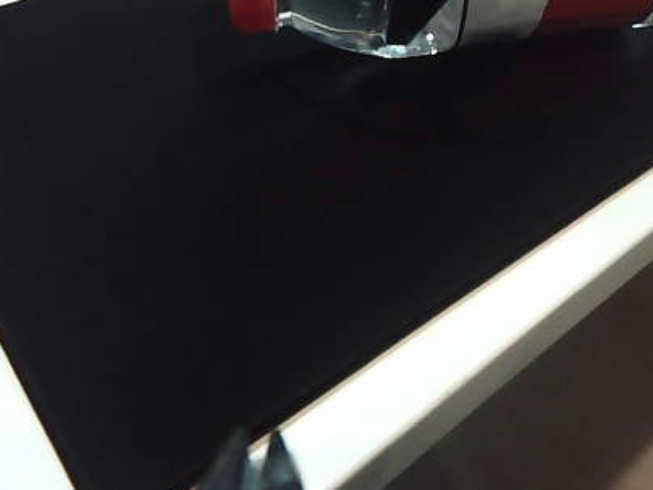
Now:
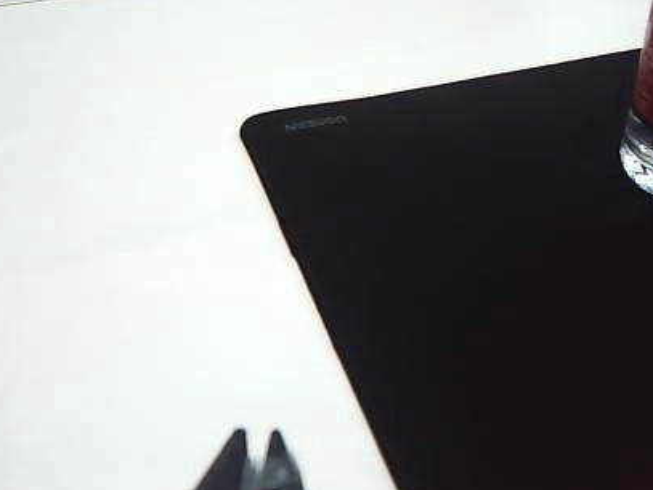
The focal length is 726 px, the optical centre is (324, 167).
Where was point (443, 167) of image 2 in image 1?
[98, 63]
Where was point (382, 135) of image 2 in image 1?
[31, 40]
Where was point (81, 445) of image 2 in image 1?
out of view
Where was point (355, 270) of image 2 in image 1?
out of view
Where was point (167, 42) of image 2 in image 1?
out of view
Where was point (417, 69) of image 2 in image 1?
out of view
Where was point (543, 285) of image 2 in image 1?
[197, 162]
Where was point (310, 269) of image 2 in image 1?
out of view
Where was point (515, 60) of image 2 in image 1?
out of view
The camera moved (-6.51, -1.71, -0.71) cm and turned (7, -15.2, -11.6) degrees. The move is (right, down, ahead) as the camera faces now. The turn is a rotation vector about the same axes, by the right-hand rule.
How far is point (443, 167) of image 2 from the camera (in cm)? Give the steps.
In image 1: (98, 63)
Lens distortion: small
With the camera's turn undone = (98, 63) rotated by (-7, 15.2, 11.6) degrees = (313, 133)
Disparity in x = 313 - 443 = -130 px
Pixels from centre = 313 - 324 = -11 px
Depth = (focal length * move right - pixels from centre * move ahead) / disparity = (726 * (-6.51) - (-11) * (-0.71)) / (-130) = (-4726.26 - 7.81) / (-130) = -4734.07 / (-130) = 36.4 cm
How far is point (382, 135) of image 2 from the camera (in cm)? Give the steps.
In image 1: (31, 40)
Lens distortion: small
With the camera's turn undone = (31, 40) rotated by (-7, 15.2, 11.6) degrees = (259, 102)
Disparity in x = 259 - 382 = -123 px
Pixels from centre = 259 - 324 = -65 px
Depth = (focal length * move right - pixels from centre * move ahead) / disparity = (726 * (-6.51) - (-65) * (-0.71)) / (-123) = (-4726.26 - 46.15) / (-123) = -4772.41 / (-123) = 38.8 cm
